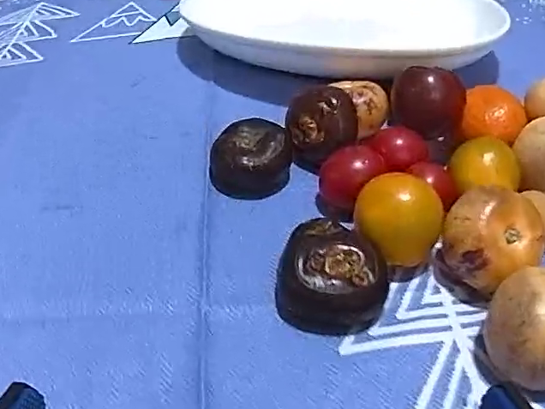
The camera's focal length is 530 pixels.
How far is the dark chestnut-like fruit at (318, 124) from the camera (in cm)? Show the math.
Actual size ≈ 3.6 cm
Opposite edges: (291, 138), (354, 106)
Size in pixels = √((354 - 291)² + (138 - 106)²) = 71 px
Depth = focal length × actual size / size in pixels = 530 × 3.6 / 71 = 26.9 cm
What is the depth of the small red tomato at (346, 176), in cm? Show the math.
Actual size ≈ 3.4 cm
Opposite edges: (323, 201), (372, 148)
Size in pixels = √((372 - 323)² + (201 - 148)²) = 72 px
Depth = focal length × actual size / size in pixels = 530 × 3.4 / 72 = 25.0 cm
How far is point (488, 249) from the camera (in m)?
0.19
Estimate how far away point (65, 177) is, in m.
0.27
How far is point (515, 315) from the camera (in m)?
0.17
